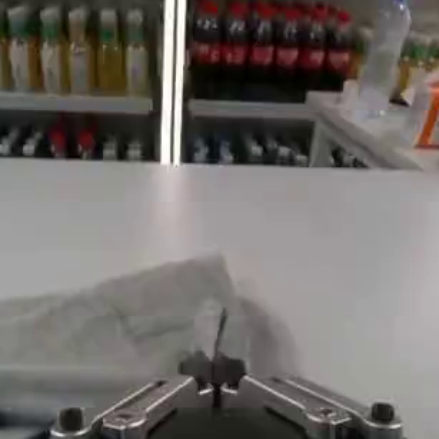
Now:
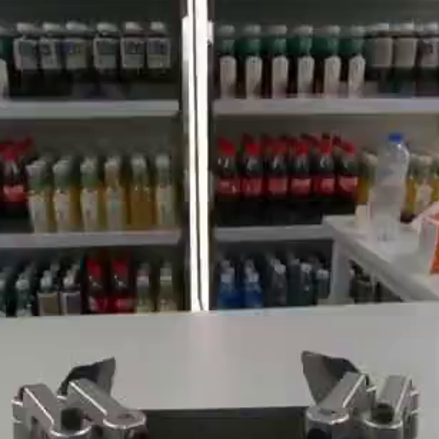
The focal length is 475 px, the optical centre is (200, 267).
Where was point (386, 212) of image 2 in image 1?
[377, 88]
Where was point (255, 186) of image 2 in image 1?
[237, 55]
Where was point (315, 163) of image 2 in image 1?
[304, 33]
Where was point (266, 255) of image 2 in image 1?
[243, 135]
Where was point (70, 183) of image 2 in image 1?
[29, 34]
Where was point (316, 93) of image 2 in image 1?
out of view
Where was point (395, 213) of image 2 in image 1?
[386, 91]
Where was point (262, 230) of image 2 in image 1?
[241, 105]
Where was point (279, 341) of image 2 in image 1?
[247, 195]
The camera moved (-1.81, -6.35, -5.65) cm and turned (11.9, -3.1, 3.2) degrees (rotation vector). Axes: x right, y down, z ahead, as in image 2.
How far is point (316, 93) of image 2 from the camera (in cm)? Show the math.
In image 1: out of view, so can't triangulate
Estimated depth ≈ 135.2 cm
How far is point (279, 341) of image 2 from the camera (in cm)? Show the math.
In image 1: (247, 195)
Lens distortion: small
With the camera's turn undone = (247, 195) rotated by (-11.9, 3.1, -3.2) degrees = (271, 291)
Disparity in y = 291 − 341 = -50 px
Pixels from centre = 291 − 267 = 24 px
Depth = (focal length × move down − pixels from centre × move ahead) / disparity = (475 × (-6.35) − 24 × (-5.65)) / (-50) = (-3016.25 − (-135.6)) / (-50) = -2880.65 / (-50) = 57.6 cm
